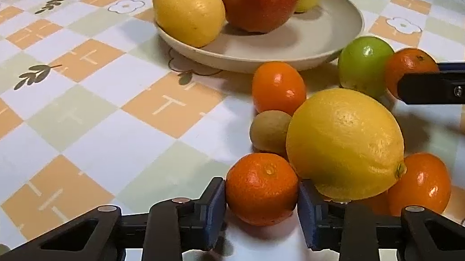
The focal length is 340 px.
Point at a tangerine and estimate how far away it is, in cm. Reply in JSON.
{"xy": [261, 188], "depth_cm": 13.9}
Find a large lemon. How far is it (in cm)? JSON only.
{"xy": [346, 145], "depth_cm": 13.7}
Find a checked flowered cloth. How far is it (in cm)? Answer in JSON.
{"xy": [42, 91], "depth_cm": 23.5}
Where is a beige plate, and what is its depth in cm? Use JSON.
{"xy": [325, 37], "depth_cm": 31.1}
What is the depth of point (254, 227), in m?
0.16
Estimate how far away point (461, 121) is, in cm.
23.3
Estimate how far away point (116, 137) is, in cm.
20.5
